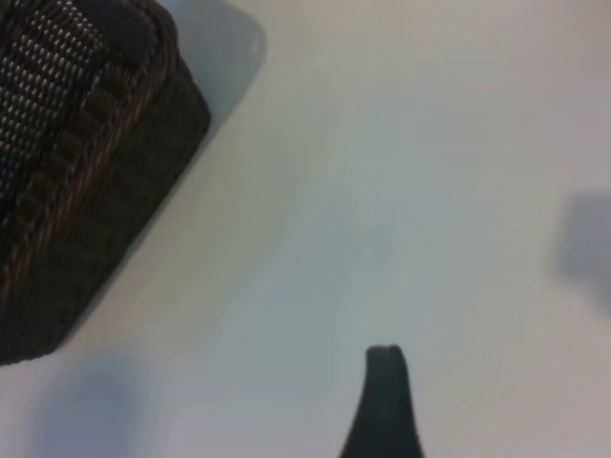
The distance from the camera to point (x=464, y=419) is 28 centimetres.
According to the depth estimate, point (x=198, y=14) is 50 centimetres from the camera.
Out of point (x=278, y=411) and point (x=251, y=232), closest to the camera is point (x=278, y=411).
